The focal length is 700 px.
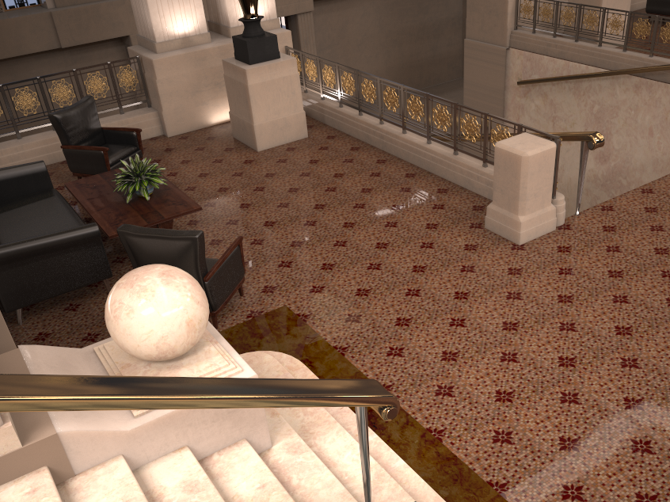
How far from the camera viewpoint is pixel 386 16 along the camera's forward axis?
19.0 metres

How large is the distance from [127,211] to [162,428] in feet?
11.0

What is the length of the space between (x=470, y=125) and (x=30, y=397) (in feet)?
18.1

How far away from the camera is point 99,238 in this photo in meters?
5.63

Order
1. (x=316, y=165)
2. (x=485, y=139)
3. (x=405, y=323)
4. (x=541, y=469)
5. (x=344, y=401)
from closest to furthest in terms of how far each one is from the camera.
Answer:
(x=344, y=401) → (x=541, y=469) → (x=405, y=323) → (x=485, y=139) → (x=316, y=165)

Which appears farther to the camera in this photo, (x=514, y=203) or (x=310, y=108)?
(x=310, y=108)

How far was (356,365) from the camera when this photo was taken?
15.6ft

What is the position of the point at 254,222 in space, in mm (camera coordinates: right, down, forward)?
(-779, -267, 6877)

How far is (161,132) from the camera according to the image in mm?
9408

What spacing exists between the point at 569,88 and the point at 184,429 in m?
9.43

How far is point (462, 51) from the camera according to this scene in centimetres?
2079

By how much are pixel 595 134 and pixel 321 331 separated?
9.62 ft

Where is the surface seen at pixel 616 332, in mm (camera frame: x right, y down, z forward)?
(1982, 574, 4814)

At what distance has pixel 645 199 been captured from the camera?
6586 mm

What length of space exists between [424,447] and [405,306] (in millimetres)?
1522

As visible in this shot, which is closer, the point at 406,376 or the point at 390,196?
the point at 406,376

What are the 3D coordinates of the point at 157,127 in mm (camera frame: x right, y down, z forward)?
(-2303, -1592, 9356)

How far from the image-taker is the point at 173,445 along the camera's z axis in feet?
11.0

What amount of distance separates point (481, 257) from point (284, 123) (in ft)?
12.0

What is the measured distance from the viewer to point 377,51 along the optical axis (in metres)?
19.3

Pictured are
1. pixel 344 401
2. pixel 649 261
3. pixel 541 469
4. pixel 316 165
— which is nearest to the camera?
pixel 344 401

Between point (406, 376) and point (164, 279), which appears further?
point (406, 376)

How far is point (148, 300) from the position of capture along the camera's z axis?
329 cm
